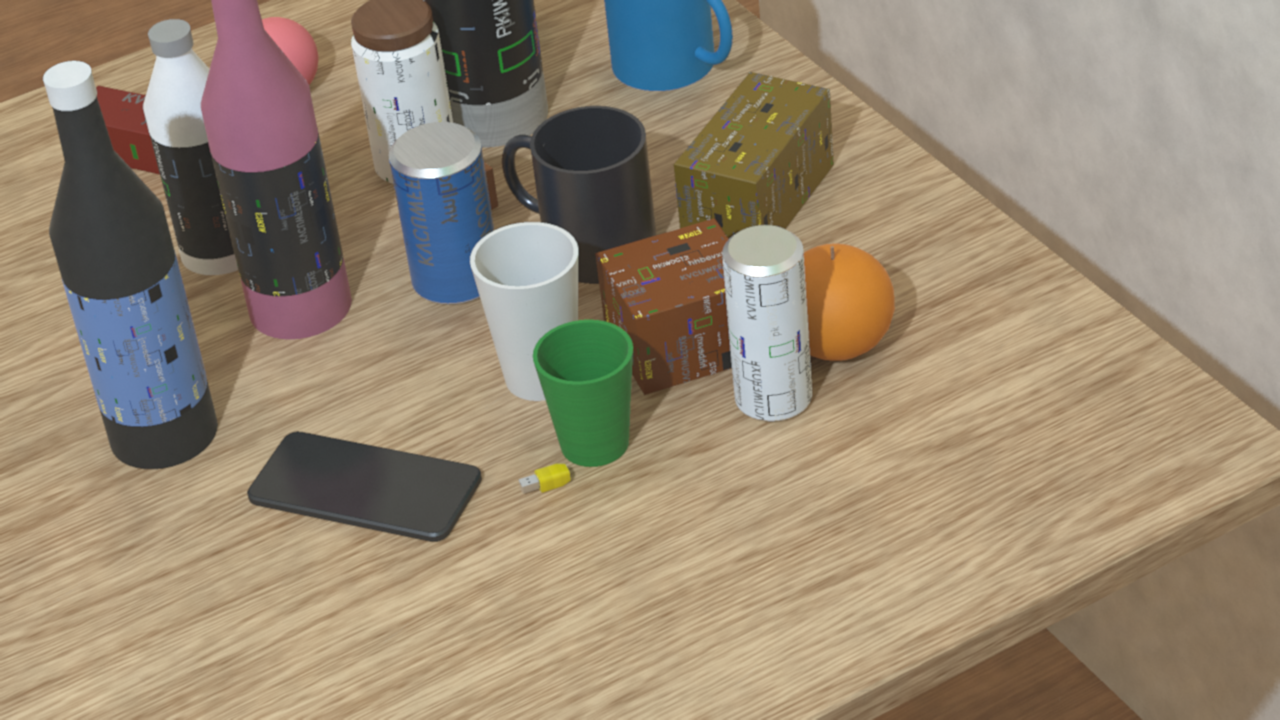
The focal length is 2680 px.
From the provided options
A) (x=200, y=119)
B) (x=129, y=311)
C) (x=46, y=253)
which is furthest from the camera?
(x=46, y=253)

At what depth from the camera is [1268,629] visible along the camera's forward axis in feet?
7.351

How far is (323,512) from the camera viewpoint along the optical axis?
1785 millimetres

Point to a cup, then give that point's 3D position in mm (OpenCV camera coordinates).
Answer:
(525,294), at (-76, -44, 1790)

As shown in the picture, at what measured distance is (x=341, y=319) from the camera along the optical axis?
1.952m

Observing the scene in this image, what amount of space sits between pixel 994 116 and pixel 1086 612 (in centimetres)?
50.9

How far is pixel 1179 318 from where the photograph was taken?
2169 mm

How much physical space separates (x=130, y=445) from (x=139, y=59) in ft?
1.711

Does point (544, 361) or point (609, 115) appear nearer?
point (544, 361)

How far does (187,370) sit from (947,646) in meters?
0.547

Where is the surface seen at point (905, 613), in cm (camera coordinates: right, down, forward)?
(16.6, 15.9, 167.7)

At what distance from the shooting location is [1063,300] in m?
1.898

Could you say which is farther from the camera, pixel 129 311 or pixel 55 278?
pixel 55 278

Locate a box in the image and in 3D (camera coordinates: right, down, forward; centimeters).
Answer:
(670,304), at (2.1, -3.8, 182.3)

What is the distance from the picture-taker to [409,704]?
5.428 feet

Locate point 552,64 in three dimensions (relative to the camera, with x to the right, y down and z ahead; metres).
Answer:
(-0.071, -0.241, 2.186)

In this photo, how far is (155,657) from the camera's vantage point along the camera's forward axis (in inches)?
67.14

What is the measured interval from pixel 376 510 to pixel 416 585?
7.2 centimetres

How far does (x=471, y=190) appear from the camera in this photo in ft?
6.225
